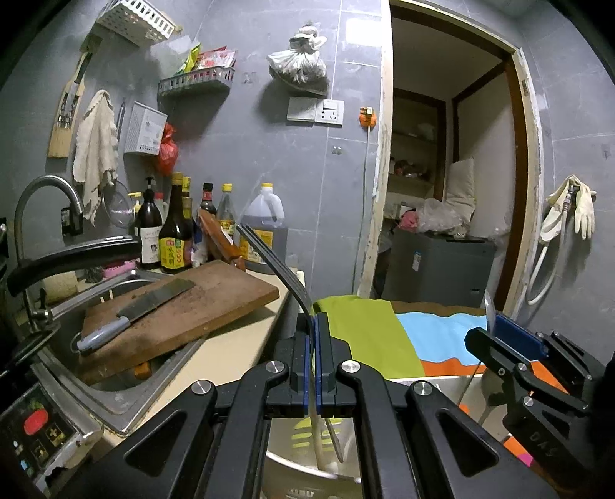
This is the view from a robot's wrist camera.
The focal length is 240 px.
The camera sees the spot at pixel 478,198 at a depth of 1.26 meters.
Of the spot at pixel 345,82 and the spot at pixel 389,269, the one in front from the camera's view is the spot at pixel 345,82.
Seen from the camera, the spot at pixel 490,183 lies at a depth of 1.11 meters.
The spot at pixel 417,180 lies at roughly 1.84 meters from the camera.
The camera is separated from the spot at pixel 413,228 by 1.26 meters.
